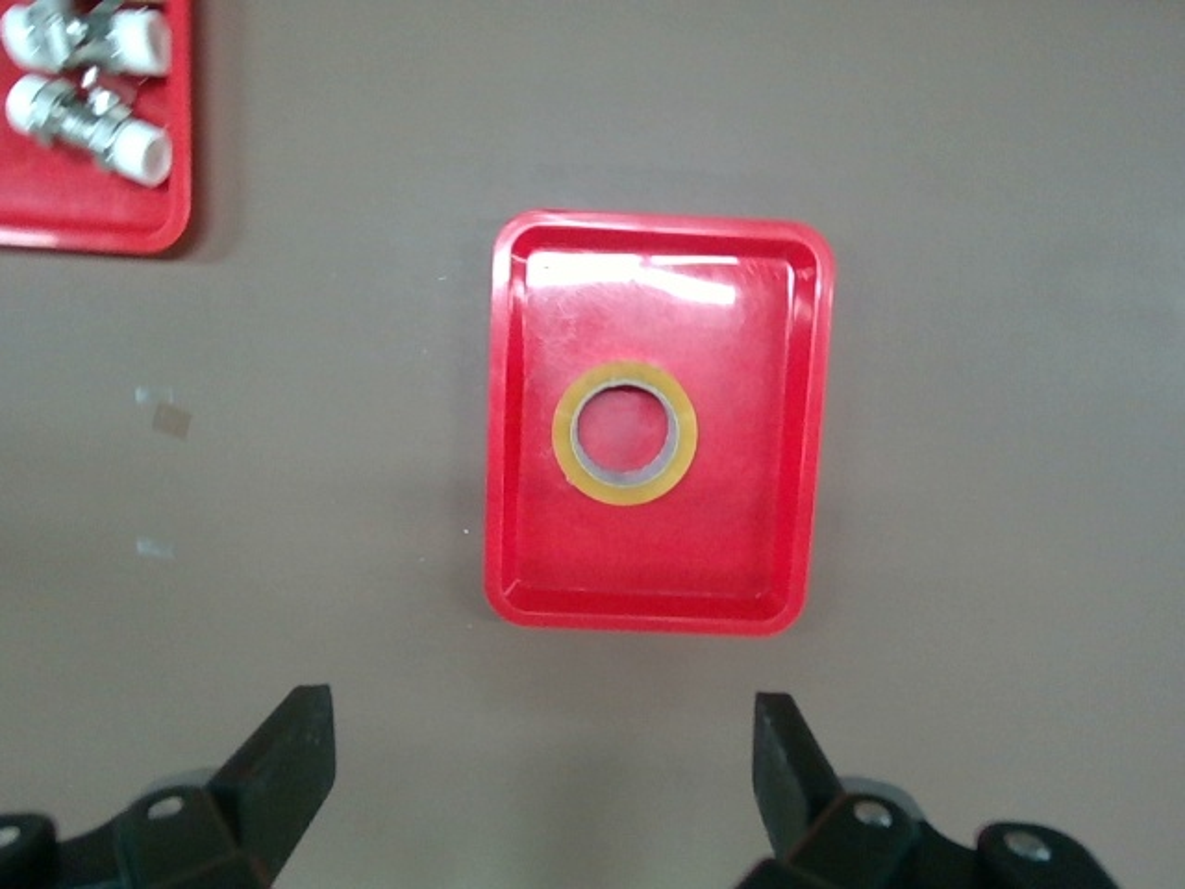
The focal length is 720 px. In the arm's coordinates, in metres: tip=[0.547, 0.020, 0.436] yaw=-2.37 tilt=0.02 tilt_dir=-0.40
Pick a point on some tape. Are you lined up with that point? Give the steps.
Tape: at (611, 486)
Spot straight below the gripper: (582, 471)
Gap right in the image ≈ 0.024 m
Gap up in the image ≈ -0.012 m
Image right, in the arm's axes = (cos(yaw), sin(yaw)) = (cos(-2.37), sin(-2.37)) = (-0.717, -0.697)
Image up, in the arm's axes = (-sin(yaw), cos(yaw)) = (0.697, -0.717)
Move = gap right × image right + gap up × image up = 0.024 × (-0.717, -0.697) + (-0.012) × (0.697, -0.717) = (-0.026, -0.008) m
New position = tip + move = (0.547, 0.020) + (-0.026, -0.008) = (0.521, 0.012) m
Length of the move = √((-0.026)² + (-0.008)²) = 0.027 m
Lined up (within 0.02 m)? 0.027 ≥ 0.02, so no
